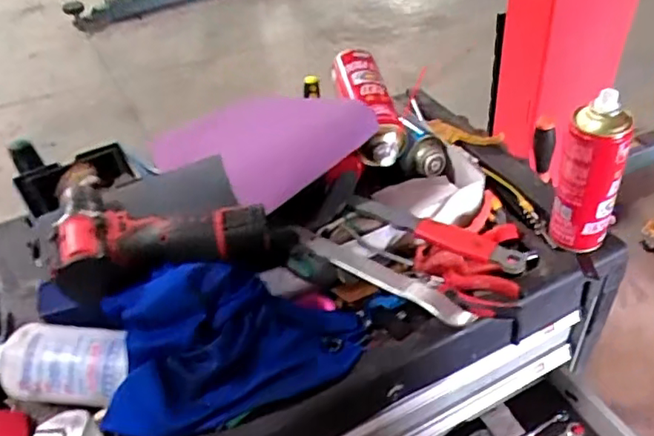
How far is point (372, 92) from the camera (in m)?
0.742
